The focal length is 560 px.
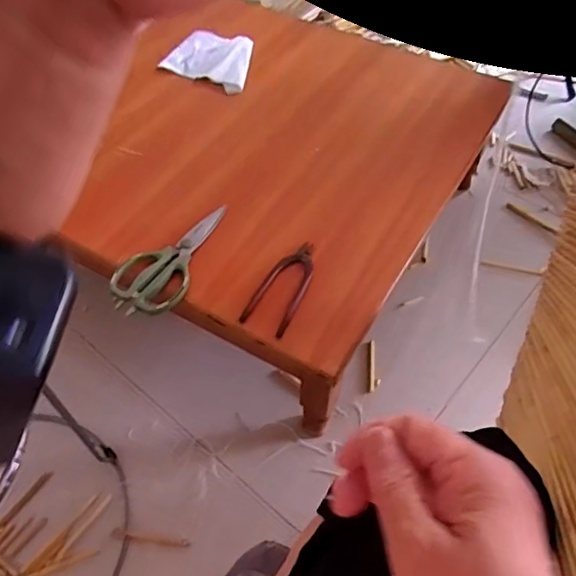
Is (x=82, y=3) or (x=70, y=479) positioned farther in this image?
(x=70, y=479)

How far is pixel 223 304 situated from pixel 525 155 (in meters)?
0.834

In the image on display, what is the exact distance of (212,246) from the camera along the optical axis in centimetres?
75.4

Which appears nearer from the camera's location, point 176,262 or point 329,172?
point 176,262

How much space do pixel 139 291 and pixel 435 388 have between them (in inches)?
18.94

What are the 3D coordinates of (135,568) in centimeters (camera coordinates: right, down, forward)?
(-19.7, 36.2, 72.4)

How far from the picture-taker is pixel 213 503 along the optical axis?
0.771 metres

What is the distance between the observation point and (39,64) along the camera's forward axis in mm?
103

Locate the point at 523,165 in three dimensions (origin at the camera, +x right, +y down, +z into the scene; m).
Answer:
(0.494, -0.256, 1.175)

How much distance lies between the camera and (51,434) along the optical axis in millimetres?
813

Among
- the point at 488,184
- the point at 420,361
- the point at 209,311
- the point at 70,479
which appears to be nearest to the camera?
the point at 209,311

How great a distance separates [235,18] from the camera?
1092 mm

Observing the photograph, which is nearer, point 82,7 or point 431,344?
point 82,7

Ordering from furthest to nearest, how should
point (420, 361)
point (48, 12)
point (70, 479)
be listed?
point (420, 361), point (70, 479), point (48, 12)

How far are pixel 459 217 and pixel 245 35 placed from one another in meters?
0.540

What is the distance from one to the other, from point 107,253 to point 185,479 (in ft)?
1.095

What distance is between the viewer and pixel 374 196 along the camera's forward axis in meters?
0.829

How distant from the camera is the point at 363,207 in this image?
2.667 ft

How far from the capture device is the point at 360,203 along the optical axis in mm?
820

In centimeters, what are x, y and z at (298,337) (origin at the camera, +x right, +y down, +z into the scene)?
(1.3, 5.9, 67.0)

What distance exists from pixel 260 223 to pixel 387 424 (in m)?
0.570

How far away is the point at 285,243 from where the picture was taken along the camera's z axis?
2.518 ft

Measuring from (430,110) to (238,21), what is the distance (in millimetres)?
421
